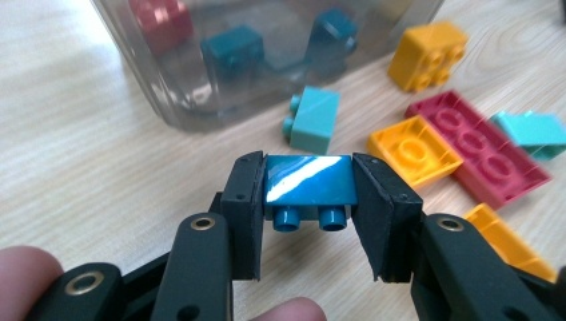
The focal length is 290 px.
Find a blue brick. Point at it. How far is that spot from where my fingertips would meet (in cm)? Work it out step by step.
Where the fingertips would meet: pixel (307, 179), depth ≈ 11.4 cm
Blue brick: pixel (307, 129), depth ≈ 13.8 cm
Forward = object depth − fingertip depth = 13.8 − 11.4 = 2.4 cm
Right of the fingertips ≈ 0.2 cm
Down from the fingertips ≈ -2.2 cm
Distance = √(forward² + right² + down²) = √(2.4² + 0.2² + (-2.2)²) = 3.3 cm
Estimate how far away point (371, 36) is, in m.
0.164
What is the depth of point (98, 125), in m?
0.153
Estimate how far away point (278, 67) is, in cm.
13.8
